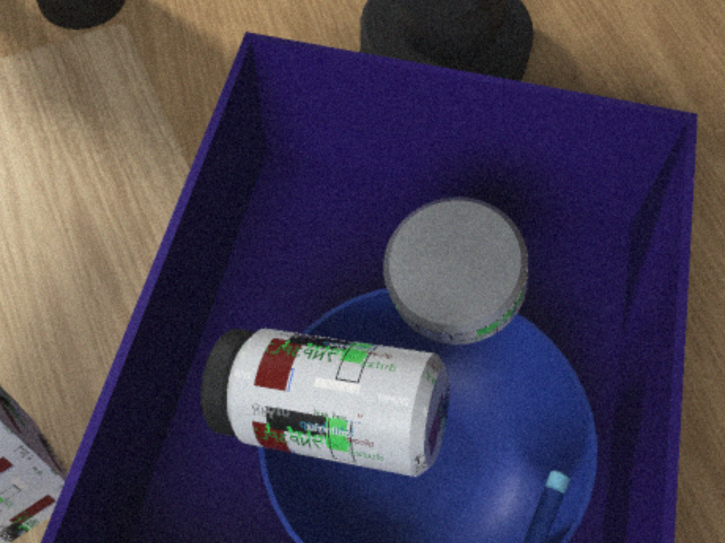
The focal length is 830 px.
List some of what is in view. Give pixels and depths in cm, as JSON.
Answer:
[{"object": "bowl", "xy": [472, 479], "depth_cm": 52.9}, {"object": "can", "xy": [456, 269], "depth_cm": 48.6}, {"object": "jar", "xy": [328, 398], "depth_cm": 41.2}]

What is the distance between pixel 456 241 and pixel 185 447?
0.223 metres

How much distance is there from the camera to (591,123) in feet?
1.834

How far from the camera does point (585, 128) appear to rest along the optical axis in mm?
564

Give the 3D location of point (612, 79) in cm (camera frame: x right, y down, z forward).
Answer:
(21.1, -16.2, 71.5)

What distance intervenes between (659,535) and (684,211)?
0.646 ft

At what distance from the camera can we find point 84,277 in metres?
0.608

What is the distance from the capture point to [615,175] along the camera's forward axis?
1.958 ft

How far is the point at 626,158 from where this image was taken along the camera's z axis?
0.579m

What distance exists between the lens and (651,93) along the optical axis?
2.322ft

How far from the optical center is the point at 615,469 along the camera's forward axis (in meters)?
0.521

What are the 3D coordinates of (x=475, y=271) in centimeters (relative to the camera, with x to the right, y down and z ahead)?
(6.5, 0.0, 48.3)

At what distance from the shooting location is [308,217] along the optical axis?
63.4 cm
